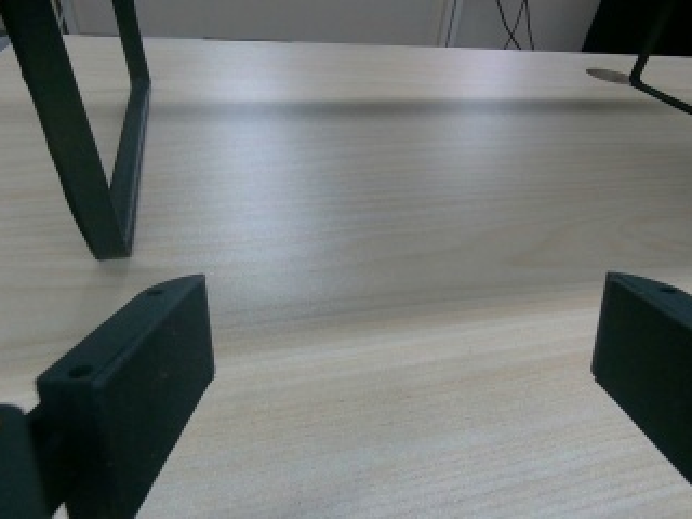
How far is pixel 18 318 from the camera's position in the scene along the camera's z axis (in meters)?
0.203

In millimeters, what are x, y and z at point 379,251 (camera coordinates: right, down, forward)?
(18, -4, 248)

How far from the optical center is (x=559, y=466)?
157 mm

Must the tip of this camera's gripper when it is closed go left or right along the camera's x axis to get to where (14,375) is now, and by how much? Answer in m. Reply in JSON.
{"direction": "left", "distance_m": 0.140}

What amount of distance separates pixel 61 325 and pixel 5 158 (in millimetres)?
183

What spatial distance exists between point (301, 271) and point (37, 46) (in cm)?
13.6

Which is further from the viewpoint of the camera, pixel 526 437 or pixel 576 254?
pixel 576 254

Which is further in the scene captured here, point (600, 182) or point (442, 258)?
point (600, 182)

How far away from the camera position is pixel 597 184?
1.132 ft

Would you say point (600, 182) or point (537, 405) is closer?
point (537, 405)

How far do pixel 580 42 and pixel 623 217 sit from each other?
1.829 meters

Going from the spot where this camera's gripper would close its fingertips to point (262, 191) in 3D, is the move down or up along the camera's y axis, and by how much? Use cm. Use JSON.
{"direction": "up", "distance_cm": 4.9}

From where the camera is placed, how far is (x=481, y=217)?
0.941ft

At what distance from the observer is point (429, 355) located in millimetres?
194

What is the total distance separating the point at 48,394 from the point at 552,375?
18.0 centimetres

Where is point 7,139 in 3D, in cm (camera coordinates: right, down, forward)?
(-24.1, -8.6, 34.1)

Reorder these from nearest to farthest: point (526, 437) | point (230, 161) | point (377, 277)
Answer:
point (526, 437)
point (377, 277)
point (230, 161)

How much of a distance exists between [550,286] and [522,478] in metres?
0.112

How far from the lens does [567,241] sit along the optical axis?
0.901 feet

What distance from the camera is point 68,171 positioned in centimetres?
20.1

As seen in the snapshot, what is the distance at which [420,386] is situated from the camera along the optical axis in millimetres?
181

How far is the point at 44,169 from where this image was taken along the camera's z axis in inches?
12.16

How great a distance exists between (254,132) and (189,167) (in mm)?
72

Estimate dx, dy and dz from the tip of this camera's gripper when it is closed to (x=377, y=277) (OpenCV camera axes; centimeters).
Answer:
(0.1, 0.3, 12.0)

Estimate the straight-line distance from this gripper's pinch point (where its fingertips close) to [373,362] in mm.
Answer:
85

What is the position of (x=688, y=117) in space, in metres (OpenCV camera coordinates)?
(0.382, -0.158, 0.502)

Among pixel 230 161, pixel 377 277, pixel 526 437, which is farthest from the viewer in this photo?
pixel 230 161
